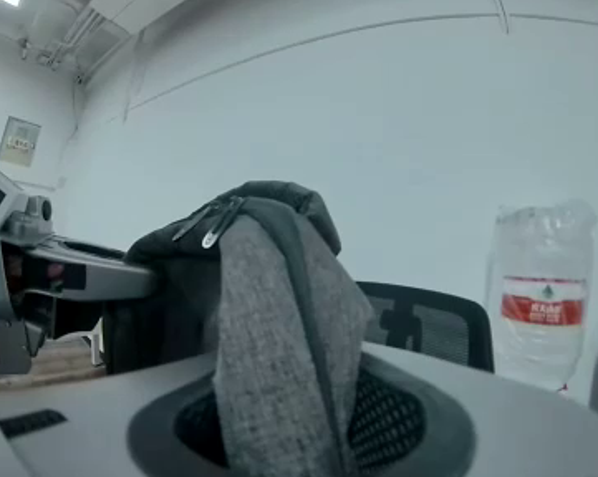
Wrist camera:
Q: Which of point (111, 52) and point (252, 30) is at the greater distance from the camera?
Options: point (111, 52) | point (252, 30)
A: point (111, 52)
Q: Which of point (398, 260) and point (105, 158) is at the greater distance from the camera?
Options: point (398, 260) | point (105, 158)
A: point (105, 158)
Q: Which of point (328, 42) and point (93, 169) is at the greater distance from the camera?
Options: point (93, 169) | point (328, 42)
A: point (93, 169)
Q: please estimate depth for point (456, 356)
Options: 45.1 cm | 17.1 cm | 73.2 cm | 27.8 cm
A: 27.8 cm
